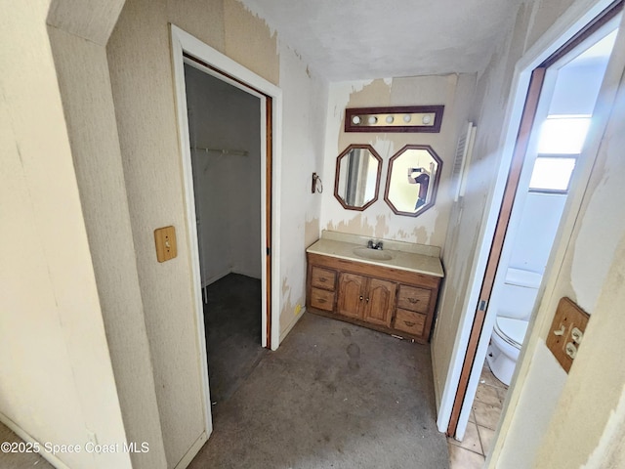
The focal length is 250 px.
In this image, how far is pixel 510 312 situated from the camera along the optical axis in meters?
2.00

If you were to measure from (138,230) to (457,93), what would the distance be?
101 inches

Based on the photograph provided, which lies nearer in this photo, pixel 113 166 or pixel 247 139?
pixel 113 166

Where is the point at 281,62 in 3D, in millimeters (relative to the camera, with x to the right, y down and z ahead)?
(-205, -1149, 1635)

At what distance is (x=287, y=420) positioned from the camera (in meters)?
1.54

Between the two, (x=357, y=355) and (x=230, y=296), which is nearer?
(x=357, y=355)

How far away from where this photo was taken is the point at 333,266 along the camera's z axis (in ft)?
7.89

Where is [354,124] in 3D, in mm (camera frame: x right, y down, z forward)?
(418, -1107, 2471)

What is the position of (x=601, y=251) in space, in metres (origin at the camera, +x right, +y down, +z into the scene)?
(0.59, 0.03, 0.50)

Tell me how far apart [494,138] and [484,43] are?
2.61ft

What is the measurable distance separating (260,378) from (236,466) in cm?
56

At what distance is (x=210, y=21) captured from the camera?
107 cm

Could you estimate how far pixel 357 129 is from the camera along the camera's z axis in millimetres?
2471

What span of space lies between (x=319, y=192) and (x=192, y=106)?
5.23 feet

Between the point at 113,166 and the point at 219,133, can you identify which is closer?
the point at 113,166

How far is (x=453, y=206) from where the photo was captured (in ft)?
7.32

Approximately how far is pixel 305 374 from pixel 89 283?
161 cm

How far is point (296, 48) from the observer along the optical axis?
1760mm

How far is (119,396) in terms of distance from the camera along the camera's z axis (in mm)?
838

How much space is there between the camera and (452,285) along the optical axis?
171 cm

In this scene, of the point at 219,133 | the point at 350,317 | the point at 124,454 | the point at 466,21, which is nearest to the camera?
the point at 124,454

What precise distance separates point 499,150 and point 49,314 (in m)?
1.97

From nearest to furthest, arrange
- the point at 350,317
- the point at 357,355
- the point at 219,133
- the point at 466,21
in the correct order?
the point at 466,21, the point at 357,355, the point at 350,317, the point at 219,133
